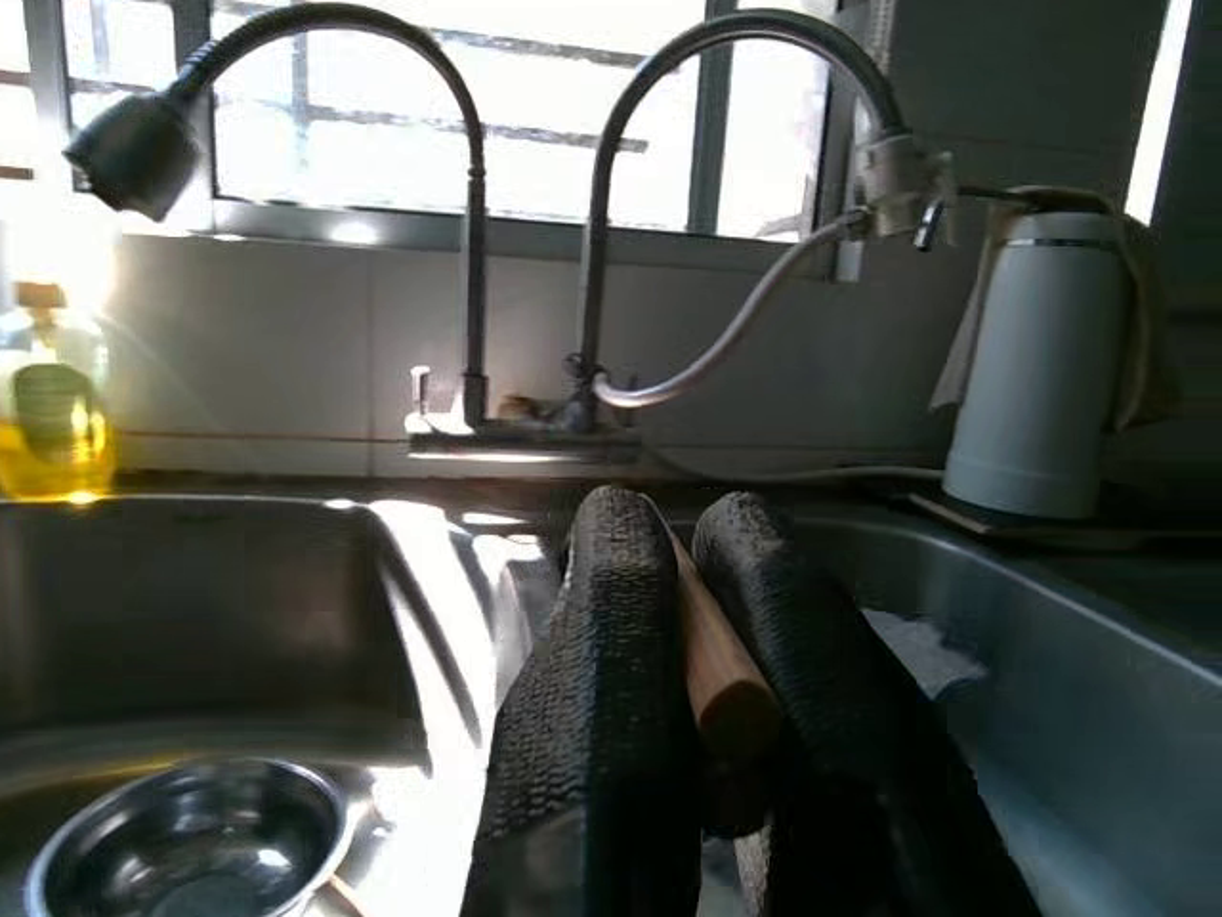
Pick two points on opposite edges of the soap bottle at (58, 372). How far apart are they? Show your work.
Actual size ≈ 15.0 cm
Edges: (58, 287), (58, 499)
Size in the image = 499 − 287 = 212 px
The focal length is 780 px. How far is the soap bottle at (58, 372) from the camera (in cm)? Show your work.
Distance = focal length × actual size / size in the image = 780 × 15.0 / 212 = 55.2 cm
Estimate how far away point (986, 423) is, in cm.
62.8
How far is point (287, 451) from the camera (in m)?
0.64
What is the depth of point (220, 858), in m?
0.48
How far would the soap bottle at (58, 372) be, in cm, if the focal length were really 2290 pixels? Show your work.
Distance = focal length × actual size / size in the image = 2290 × 15.0 / 212 = 162.0 cm
